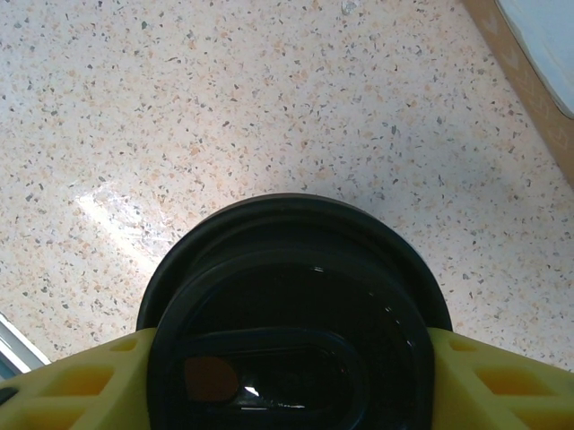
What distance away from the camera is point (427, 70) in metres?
0.197

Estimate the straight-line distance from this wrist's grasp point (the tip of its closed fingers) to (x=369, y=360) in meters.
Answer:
0.021

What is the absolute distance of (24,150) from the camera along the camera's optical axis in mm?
209

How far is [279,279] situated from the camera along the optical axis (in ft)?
0.257

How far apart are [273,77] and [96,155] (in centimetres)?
11.5

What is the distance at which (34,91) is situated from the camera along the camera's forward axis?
206 millimetres

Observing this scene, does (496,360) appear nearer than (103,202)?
Yes

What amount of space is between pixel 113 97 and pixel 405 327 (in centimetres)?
20.5

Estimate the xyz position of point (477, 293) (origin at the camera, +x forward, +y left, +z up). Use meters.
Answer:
(0.210, -0.114, -0.045)

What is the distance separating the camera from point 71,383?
0.071 metres

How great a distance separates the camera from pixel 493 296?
0.209m

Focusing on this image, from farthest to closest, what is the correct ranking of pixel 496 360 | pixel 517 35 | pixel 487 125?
pixel 487 125 > pixel 517 35 > pixel 496 360

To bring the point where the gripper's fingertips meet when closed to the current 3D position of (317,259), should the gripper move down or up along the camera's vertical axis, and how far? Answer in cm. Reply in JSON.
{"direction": "up", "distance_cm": 2.6}

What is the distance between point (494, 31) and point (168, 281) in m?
0.204

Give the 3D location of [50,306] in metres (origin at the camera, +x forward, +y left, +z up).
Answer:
(0.219, 0.150, -0.056)

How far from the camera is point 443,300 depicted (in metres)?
0.091

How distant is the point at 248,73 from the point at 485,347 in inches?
7.06

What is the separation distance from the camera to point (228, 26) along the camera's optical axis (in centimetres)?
19.8

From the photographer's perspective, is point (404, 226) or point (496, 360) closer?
point (496, 360)

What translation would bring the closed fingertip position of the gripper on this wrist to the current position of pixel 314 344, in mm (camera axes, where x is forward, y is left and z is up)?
(-14, -4, 6)

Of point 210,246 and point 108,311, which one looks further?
point 108,311

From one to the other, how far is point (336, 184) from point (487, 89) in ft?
0.331

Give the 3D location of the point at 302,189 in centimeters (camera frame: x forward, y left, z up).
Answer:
(20.7, -0.8, 1.7)

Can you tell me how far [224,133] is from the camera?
205 mm

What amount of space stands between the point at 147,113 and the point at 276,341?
0.572 feet

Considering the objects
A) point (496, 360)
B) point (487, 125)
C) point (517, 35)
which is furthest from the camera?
point (487, 125)

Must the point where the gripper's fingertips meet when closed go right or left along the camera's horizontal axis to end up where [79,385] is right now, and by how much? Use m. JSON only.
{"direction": "left", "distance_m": 0.044}
